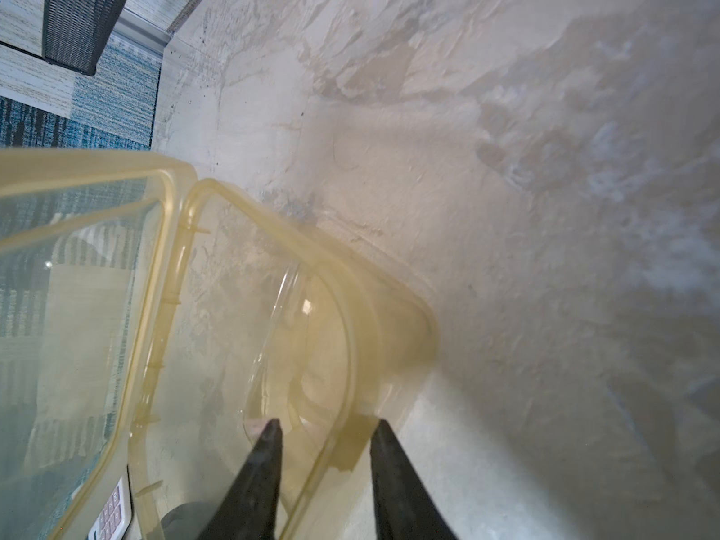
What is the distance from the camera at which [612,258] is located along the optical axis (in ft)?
0.312

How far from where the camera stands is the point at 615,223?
95 millimetres

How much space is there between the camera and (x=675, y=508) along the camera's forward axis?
0.277ft

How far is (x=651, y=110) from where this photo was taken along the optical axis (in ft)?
0.303

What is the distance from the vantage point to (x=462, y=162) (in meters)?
0.125

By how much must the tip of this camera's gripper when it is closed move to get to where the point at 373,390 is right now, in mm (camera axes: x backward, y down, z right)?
(-46, 2, 15)

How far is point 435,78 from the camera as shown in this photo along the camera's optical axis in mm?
136

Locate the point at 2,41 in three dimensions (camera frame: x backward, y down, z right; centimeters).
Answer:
(-36.1, -29.2, -49.0)

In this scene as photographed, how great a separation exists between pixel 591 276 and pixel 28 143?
0.652m

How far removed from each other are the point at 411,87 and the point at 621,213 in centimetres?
9.5

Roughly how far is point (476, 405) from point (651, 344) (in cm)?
5.1

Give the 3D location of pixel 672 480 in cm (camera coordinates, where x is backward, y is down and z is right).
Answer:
(-8.5, 4.9, 7.7)

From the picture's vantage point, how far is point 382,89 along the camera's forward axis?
0.154 metres

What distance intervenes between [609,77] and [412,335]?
10.1 cm

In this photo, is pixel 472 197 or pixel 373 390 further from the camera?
pixel 373 390

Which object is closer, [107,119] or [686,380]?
[686,380]

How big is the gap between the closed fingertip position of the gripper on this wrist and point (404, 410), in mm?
47

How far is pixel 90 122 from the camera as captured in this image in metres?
0.443

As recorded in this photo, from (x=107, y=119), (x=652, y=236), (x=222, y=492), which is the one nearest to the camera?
(x=652, y=236)

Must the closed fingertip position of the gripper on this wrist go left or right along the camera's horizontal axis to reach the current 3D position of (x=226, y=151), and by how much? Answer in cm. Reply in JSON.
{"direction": "left", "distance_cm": 11.3}

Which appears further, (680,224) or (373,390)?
(373,390)

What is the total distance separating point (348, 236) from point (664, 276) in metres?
0.114

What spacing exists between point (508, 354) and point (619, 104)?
7.7 cm

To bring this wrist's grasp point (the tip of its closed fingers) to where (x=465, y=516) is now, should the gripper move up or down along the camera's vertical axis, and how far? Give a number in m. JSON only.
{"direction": "down", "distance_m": 0.033}

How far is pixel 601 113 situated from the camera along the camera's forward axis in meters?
0.099

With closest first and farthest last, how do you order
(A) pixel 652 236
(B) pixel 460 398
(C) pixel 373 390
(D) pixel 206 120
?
1. (A) pixel 652 236
2. (B) pixel 460 398
3. (C) pixel 373 390
4. (D) pixel 206 120

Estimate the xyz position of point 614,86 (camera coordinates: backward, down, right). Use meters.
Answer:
(-0.098, -0.051, 0.074)
